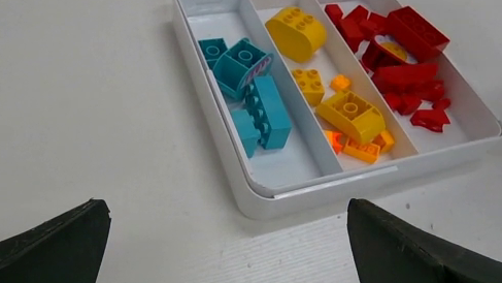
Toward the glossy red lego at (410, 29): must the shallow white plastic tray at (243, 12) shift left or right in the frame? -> right
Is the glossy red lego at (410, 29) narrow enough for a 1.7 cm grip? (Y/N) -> N
